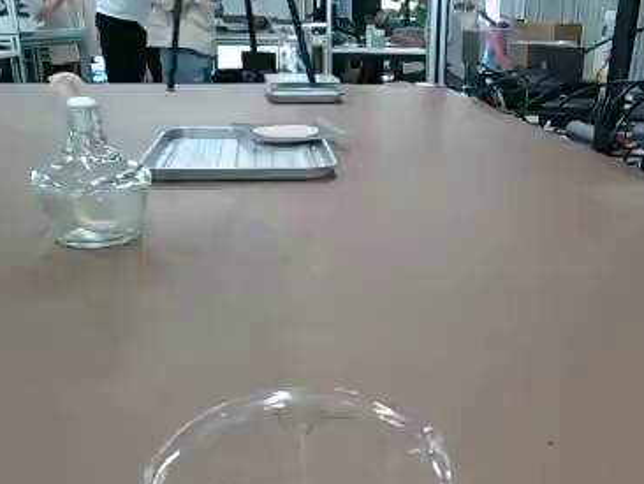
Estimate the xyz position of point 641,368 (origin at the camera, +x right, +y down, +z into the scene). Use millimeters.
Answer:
(154, 61, 312)

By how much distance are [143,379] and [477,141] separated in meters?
0.718

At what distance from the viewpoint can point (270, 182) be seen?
69.0 centimetres

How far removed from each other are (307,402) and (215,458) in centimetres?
2.4

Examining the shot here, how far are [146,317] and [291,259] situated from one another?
0.121 m

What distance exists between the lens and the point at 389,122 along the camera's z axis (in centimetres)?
109.4

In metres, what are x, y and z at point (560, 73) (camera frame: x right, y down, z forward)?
(0.518, -0.367, 1.462)

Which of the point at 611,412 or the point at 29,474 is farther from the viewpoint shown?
the point at 611,412

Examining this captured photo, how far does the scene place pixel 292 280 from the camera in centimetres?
42.8

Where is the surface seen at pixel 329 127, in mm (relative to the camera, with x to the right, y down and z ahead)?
(14, -167, 1025)

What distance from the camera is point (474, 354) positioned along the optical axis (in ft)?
1.079

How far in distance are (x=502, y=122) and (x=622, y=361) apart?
847 millimetres

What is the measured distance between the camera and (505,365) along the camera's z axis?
0.318 m

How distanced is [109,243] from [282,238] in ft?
0.395

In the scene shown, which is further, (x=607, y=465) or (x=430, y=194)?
(x=430, y=194)

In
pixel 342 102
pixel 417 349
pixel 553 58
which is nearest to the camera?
pixel 417 349

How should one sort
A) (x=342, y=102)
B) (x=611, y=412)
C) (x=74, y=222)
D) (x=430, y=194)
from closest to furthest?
(x=611, y=412) → (x=74, y=222) → (x=430, y=194) → (x=342, y=102)

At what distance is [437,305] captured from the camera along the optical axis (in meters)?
0.388

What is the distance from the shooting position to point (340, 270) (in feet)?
1.471

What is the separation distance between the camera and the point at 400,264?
45.5 centimetres

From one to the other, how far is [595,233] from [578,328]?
7.63 inches

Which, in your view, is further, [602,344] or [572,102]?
[572,102]

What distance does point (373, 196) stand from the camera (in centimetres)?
63.6
